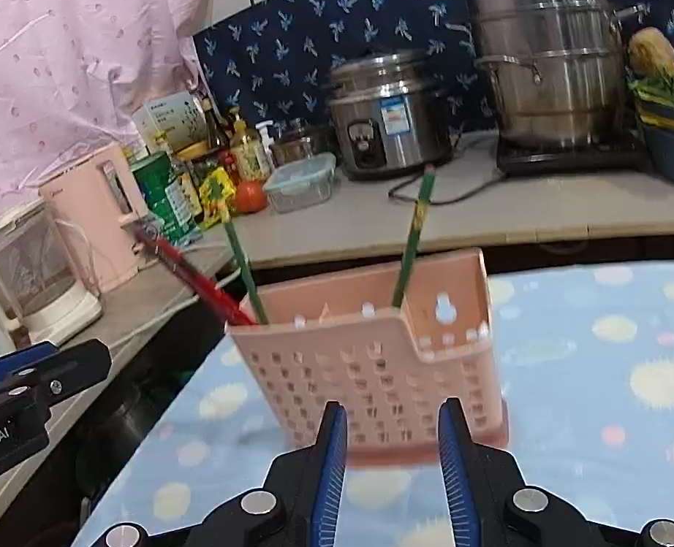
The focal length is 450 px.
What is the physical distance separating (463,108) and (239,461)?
1023 mm

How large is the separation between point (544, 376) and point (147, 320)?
1.673ft

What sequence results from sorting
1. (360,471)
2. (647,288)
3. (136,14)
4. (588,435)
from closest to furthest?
(588,435) < (360,471) < (647,288) < (136,14)

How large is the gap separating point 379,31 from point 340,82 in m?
0.287

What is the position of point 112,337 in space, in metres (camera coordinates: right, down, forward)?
(-0.326, 0.085, 0.590)

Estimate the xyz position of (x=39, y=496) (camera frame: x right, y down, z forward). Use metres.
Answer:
(-0.585, 0.403, 0.649)

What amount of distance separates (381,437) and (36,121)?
0.923 meters

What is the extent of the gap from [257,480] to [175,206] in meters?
0.692

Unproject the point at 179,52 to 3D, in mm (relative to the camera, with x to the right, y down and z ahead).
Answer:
(-476, -648, 1161)

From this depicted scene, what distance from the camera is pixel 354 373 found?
12.06 inches

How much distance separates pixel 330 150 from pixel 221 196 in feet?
0.981

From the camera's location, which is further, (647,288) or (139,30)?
(139,30)

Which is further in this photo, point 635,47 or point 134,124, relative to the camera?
point 134,124

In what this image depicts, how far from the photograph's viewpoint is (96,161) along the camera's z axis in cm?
72.8

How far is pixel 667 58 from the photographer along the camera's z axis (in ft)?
2.061

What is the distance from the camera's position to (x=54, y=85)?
0.802m

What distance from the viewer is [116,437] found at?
64.4cm

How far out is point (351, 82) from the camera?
87.0 cm

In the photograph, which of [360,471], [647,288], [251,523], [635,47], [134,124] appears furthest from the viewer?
[134,124]

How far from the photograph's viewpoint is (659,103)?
0.522 meters

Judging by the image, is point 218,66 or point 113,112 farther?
point 218,66

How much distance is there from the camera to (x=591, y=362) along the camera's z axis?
362mm

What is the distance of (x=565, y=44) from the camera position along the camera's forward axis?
1.973 ft
